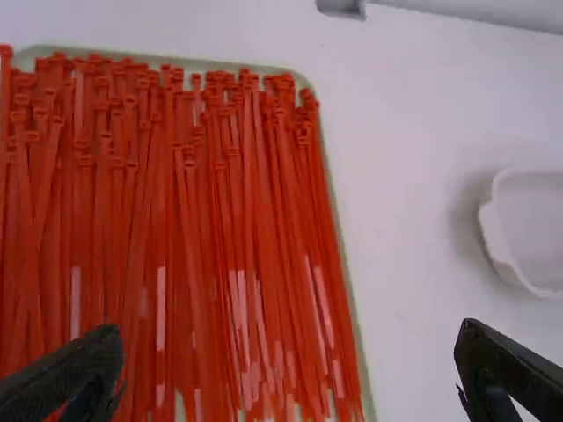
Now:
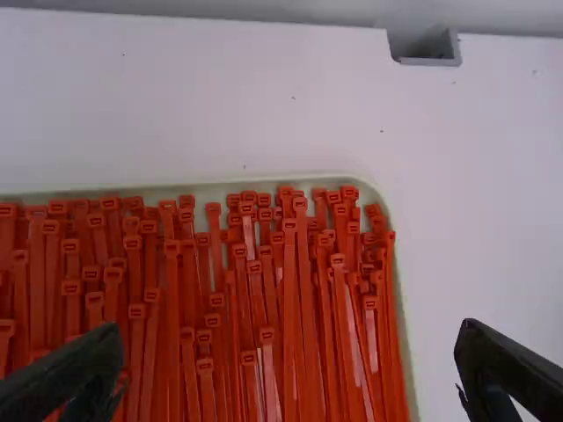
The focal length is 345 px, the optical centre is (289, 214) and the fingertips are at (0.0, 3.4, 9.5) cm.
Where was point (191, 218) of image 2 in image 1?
[181, 78]
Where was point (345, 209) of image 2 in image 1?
[285, 86]
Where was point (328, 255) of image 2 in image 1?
[273, 111]
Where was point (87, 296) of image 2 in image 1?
[112, 112]
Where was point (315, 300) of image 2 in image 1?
[265, 138]
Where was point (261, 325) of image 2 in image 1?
[228, 147]
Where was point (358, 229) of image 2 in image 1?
[294, 102]
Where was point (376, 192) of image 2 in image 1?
[308, 80]
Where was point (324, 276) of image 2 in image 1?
[271, 122]
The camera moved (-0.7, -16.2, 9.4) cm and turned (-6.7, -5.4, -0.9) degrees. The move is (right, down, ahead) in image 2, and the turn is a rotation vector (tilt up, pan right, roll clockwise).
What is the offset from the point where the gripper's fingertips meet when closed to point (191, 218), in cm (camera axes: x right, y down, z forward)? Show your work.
Match in image 1: (181, 78)
Lens distortion: small
With the camera's turn undone = (181, 78) rotated by (6.7, 5.4, 0.9) degrees = (213, 32)
Parallax in y = 32 - 218 = -186 px
Pixels from centre = 32 - 214 = -182 px
Depth = (focal length * move down - pixels from centre * move ahead) / parallax = (345 * (-16.2) - (-182) * 9.4) / (-186) = (-5589 - (-1710.8)) / (-186) = -3878.2 / (-186) = 20.9 cm
Right of the camera = (x - centre x) * depth / focal length = (191 - 289) * 20.9 / 345 = -5.9 cm
Down from the camera = (y - centre y) * depth / focal length = (218 - 214) * 20.9 / 345 = 0.2 cm
From the fingertips = (right, down, depth) - fingertips = (-5.9, 0.2, 20.9) - (0.0, 3.4, 9.5) = (-5.9, -3.2, 11.4) cm
Between the fingers? no
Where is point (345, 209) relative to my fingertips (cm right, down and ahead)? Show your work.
Match in image 1: (285, 86)
Lens distortion: small
With the camera's turn undone = (285, 86) rotated by (6.7, 5.4, 0.9) degrees = (321, 37)
Parallax in y = 37 - 209 = -172 px
Pixels from centre = 37 - 214 = -177 px
Depth = (focal length * move down - pixels from centre * move ahead) / parallax = (345 * (-16.2) - (-177) * 9.4) / (-172) = (-5589 - (-1663.8)) / (-172) = -3925.2 / (-172) = 22.8 cm
Right of the camera = (x - centre x) * depth / focal length = (345 - 289) * 22.8 / 345 = 3.7 cm
Down from the camera = (y - centre y) * depth / focal length = (209 - 214) * 22.8 / 345 = -0.3 cm
From the fingertips = (right, down, depth) - fingertips = (3.7, -0.3, 22.8) - (0.0, 3.4, 9.5) = (3.7, -3.7, 13.3) cm
Between the fingers? no
